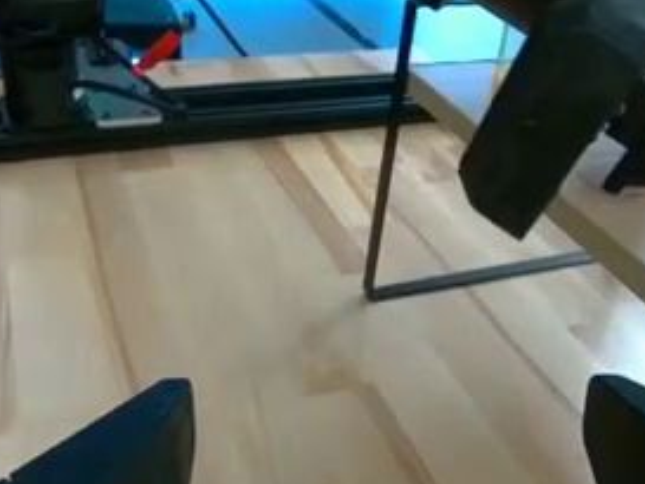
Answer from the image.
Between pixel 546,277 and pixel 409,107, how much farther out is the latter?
0.18 metres
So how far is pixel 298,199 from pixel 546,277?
0.18 metres
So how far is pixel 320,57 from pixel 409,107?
0.16 metres
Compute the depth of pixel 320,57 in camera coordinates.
0.80 metres
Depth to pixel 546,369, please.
0.42 metres
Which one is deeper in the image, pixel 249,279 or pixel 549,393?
Pixel 249,279
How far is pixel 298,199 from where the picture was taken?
0.56 metres
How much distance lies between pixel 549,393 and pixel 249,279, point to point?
0.19 metres
